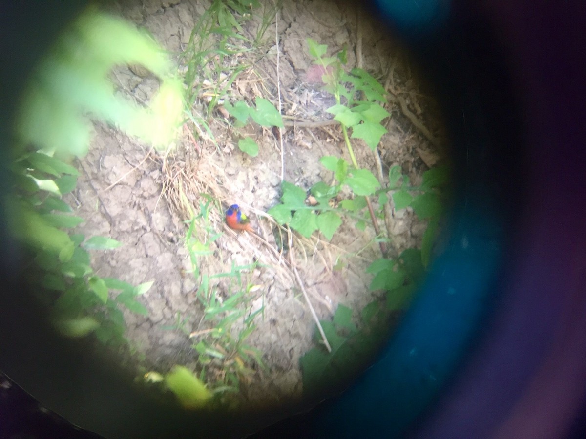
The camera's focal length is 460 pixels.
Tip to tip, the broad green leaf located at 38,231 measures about 6.1 in.
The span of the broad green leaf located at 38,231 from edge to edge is 2.2 in.
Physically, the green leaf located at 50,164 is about 4.3 in in length.
